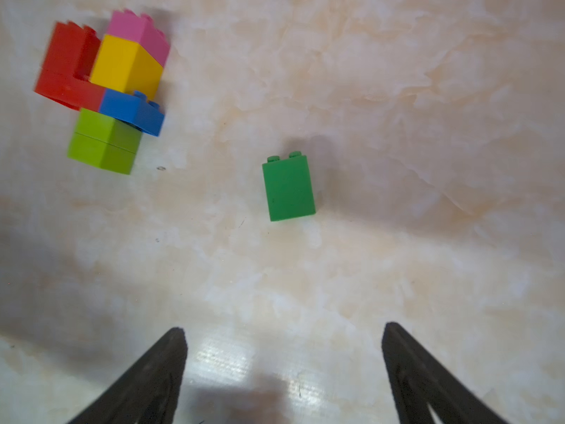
Q: Cutting away the image from the top down, is the green brick at (287, 174) gone before the blue brick at (129, 108)?
A: no
Q: Taking x to grow rightward, would the offset dx = x_centre - x_object for the blue brick at (129, 108) be negative or positive?
A: positive
Q: Scanning the gripper right-to-left across the camera view, does it line up with the blue brick at (129, 108) before or after crossing where it is now?
A: after
Q: True or false: from the camera, it is false that the pink end brick at (131, 27) is left of the green brick at (287, 174)?
A: false
Q: If a detector's box for the pink end brick at (131, 27) landed squarely on the green brick at (287, 174), is the box displaced to the right or left of where it belongs?
A: right
